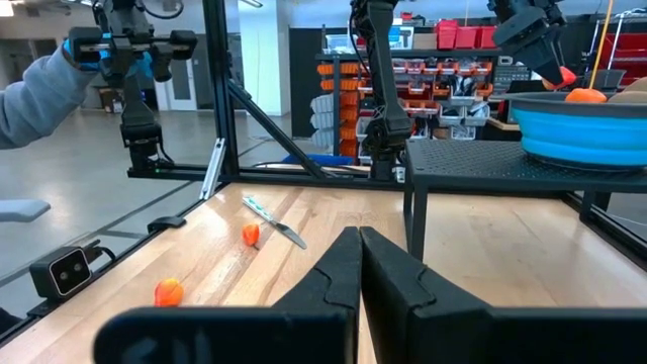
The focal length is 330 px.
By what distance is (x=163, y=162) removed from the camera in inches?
33.07

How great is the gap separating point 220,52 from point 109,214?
8.158ft

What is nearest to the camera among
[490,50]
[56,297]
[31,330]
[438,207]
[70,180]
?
[31,330]

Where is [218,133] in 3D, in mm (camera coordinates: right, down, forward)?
(-240, -114, 744)

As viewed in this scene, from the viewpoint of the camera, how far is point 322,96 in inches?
105.09

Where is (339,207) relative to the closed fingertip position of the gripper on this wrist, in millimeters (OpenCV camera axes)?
(18, 28, 531)

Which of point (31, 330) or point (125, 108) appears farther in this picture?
point (125, 108)

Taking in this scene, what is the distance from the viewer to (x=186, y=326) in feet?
0.115

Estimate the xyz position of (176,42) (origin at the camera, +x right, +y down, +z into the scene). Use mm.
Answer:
(-251, -239, 551)

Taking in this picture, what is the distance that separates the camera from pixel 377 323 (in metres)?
0.080

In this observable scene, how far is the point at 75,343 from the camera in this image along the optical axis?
0.322 metres

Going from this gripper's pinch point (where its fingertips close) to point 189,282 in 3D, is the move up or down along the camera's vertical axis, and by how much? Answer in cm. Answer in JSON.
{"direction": "down", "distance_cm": 10.7}

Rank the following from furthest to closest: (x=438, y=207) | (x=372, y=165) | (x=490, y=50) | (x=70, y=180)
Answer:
(x=70, y=180) → (x=490, y=50) → (x=372, y=165) → (x=438, y=207)

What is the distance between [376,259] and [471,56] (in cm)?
232.5

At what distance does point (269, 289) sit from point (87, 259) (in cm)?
23.6

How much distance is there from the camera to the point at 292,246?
503 millimetres

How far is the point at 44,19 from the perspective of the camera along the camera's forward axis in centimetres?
423.8

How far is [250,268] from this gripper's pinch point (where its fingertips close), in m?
0.369

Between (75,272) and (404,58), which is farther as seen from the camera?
(404,58)

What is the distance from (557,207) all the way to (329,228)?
451mm

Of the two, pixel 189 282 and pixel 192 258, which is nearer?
pixel 189 282

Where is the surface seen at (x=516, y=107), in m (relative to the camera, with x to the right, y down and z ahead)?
(0.257, -0.102, 0.435)

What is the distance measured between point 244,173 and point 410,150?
0.438 metres

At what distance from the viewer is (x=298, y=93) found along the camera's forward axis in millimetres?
3819

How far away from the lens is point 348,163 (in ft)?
8.230

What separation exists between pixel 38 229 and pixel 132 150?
7.499 ft

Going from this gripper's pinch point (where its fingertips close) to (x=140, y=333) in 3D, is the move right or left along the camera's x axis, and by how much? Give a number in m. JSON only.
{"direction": "left", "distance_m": 0.031}
